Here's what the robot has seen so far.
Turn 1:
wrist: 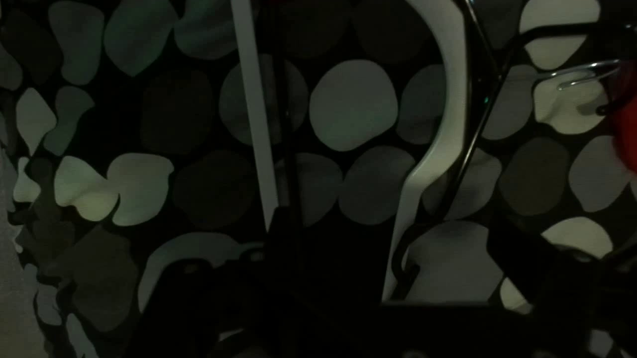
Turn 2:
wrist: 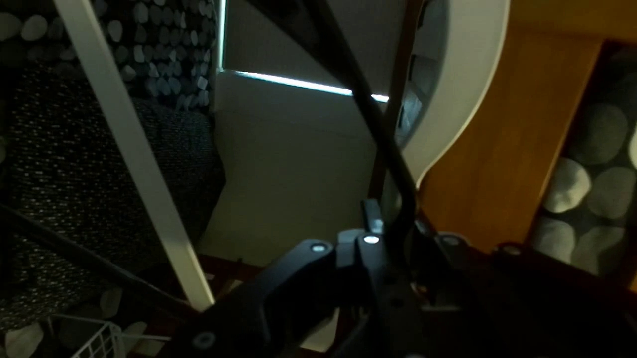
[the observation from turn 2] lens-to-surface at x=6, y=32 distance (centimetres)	55.4
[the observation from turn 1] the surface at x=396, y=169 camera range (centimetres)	24.7
